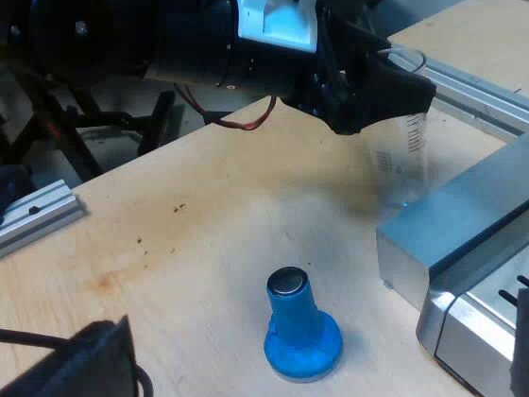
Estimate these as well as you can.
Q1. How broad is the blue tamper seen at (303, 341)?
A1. approximately 1.7 inches

